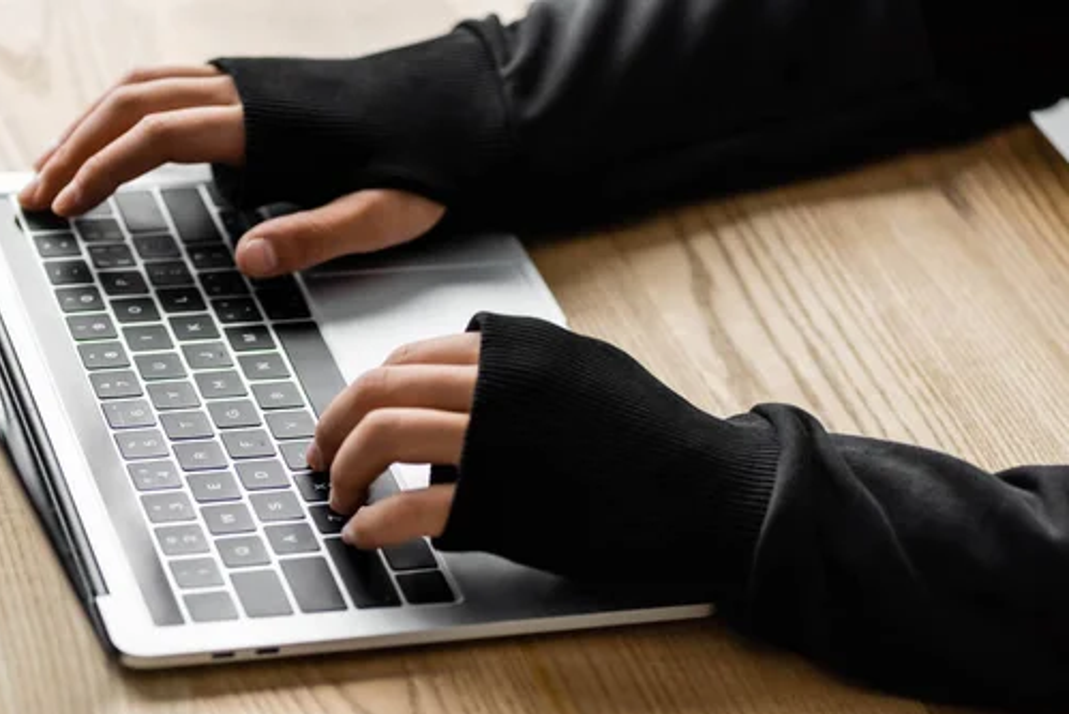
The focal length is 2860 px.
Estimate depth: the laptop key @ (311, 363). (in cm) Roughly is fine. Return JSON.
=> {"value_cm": 111}
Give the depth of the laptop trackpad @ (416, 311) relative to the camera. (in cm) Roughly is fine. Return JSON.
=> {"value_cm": 115}
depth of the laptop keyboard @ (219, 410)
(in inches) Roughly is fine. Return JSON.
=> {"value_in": 42}
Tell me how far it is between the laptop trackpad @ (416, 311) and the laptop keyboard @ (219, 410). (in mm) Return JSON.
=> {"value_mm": 114}
